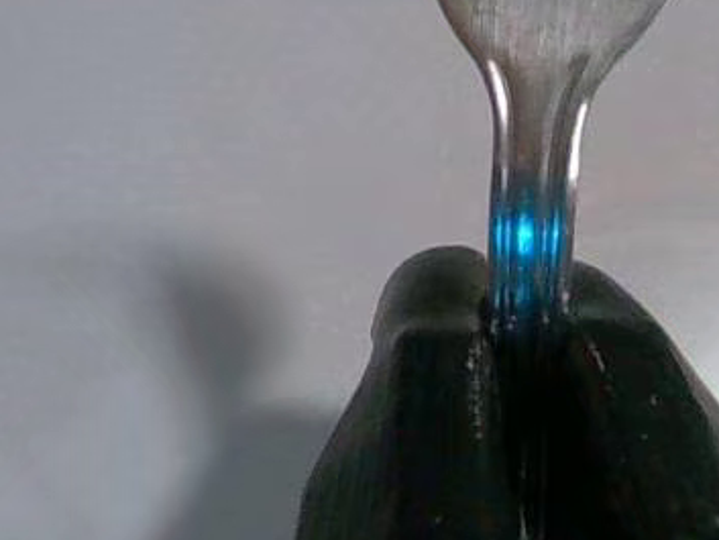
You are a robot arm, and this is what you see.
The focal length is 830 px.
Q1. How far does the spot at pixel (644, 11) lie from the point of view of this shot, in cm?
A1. 8.7 centimeters from the camera.

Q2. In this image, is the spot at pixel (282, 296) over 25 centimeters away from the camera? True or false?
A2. False.

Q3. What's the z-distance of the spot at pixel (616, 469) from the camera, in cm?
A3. 6.3 centimeters from the camera.

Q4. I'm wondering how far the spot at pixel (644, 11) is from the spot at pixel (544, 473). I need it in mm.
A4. I'd say 51 millimeters.

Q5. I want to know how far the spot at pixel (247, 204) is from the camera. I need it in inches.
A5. 6.0 inches or so.

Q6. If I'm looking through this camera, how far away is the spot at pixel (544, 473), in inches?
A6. I'd say 3.0 inches.

